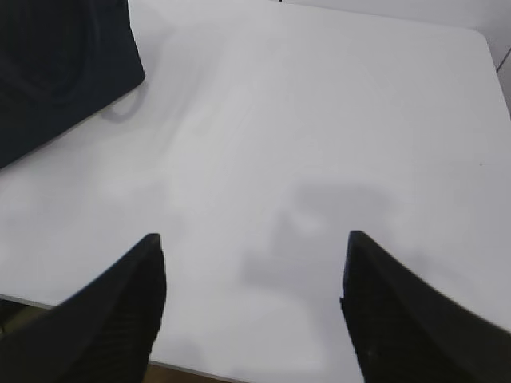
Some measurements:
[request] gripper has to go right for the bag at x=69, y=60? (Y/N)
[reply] N
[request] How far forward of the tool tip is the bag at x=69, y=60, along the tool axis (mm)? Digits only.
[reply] 337
